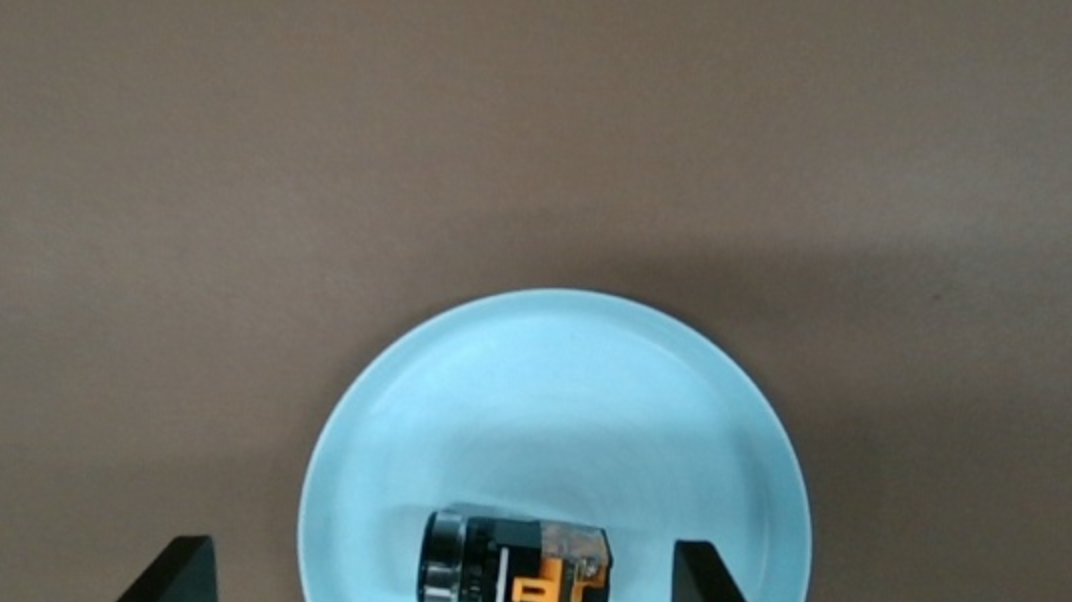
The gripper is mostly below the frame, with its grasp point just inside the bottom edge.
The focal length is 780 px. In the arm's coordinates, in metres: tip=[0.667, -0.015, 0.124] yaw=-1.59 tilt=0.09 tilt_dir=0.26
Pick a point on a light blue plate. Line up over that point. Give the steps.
Light blue plate: at (447, 423)
Going straight down, the gripper lands at: (475, 452)
Offset right in the picture ≈ -0.010 m
Offset up in the picture ≈ 0.012 m
Picture right, in the arm's axes = (cos(yaw), sin(yaw)) = (cos(-1.59), sin(-1.59)) = (-0.019, -1.000)
Picture up, in the arm's axes = (-sin(yaw), cos(yaw)) = (1.000, -0.019)
Move = offset right × picture right + offset up × picture up = -0.010 × (-0.019, -1.000) + 0.012 × (1.000, -0.019) = (0.012, 0.010) m
New position = tip + move = (0.667, -0.015) + (0.012, 0.010) = (0.679, -0.005) m
Length of the move = √(0.012² + 0.010²) = 0.016 m
Already lined up (within 0.02 m)? 0.016 < 0.02, so yes
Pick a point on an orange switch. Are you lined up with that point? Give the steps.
Orange switch: at (515, 573)
Going straight down, the gripper lands at: (475, 452)
Offset right in the picture ≈ 0.015 m
Offset up in the picture ≈ -0.036 m
Picture right, in the arm's axes = (cos(yaw), sin(yaw)) = (cos(-1.59), sin(-1.59)) = (-0.019, -1.000)
Picture up, in the arm's axes = (-sin(yaw), cos(yaw)) = (1.000, -0.019)
Move = offset right × picture right + offset up × picture up = 0.015 × (-0.019, -1.000) + (-0.036) × (1.000, -0.019) = (-0.036, -0.014) m
New position = tip + move = (0.667, -0.015) + (-0.036, -0.014) = (0.631, -0.029) m
Length of the move = √((-0.036)² + (-0.014)²) = 0.039 m
Lined up (within 0.02 m)? 0.039 ≥ 0.02, so no
